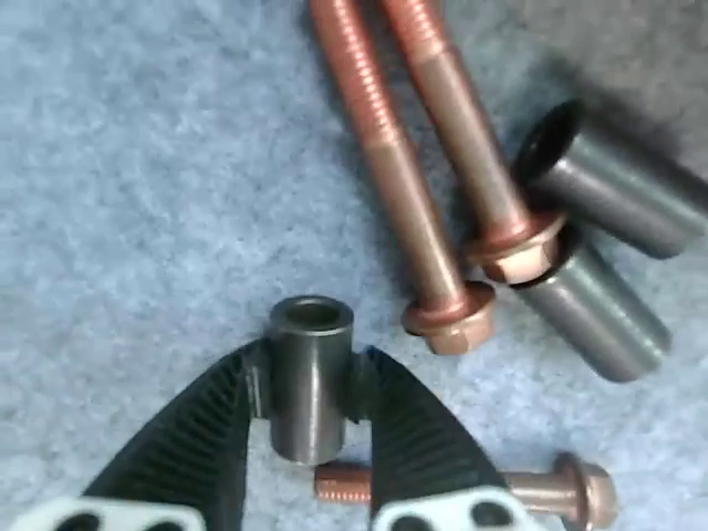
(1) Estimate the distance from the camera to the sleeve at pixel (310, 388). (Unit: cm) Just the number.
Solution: 11.1
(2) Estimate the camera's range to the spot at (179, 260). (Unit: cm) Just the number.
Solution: 12.0
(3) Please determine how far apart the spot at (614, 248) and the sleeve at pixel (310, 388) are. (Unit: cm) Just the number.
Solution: 7.9
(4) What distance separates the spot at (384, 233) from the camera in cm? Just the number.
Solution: 11.8
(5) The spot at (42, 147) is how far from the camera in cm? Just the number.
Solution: 11.1
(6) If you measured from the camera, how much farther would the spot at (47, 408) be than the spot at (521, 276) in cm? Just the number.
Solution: 2.6
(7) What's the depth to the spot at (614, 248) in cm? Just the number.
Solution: 11.9
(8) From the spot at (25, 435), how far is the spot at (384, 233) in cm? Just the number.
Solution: 11.5
